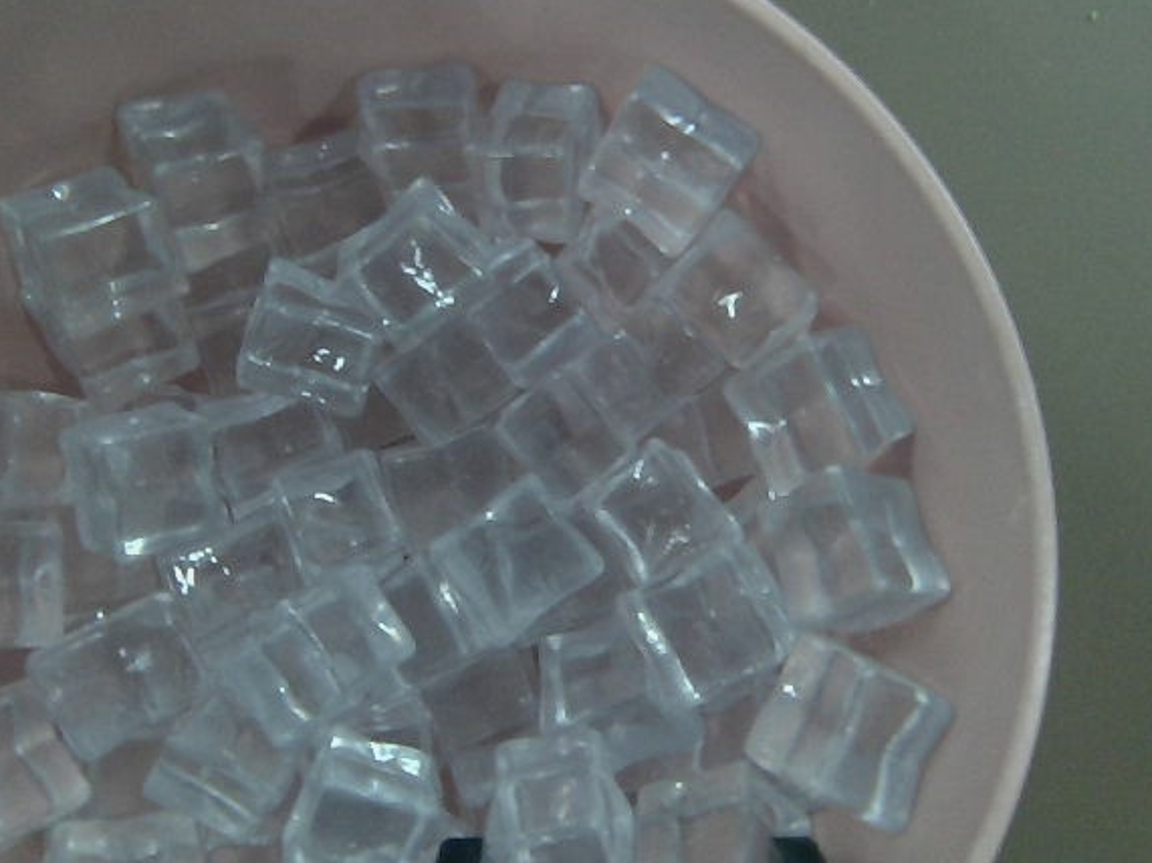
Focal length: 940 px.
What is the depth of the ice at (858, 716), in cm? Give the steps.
True span: about 2.5 cm
Edge pixels: (815, 804), (883, 667)
Apparent span = sqrt((883 - 815)^2 + (804 - 667)^2) = 153 px
Distance = focal length * true span / apparent span = 940 * 2.5 / 153 = 15.4 cm
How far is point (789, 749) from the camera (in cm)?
15.9
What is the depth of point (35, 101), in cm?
15.7
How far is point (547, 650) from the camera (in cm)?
17.7
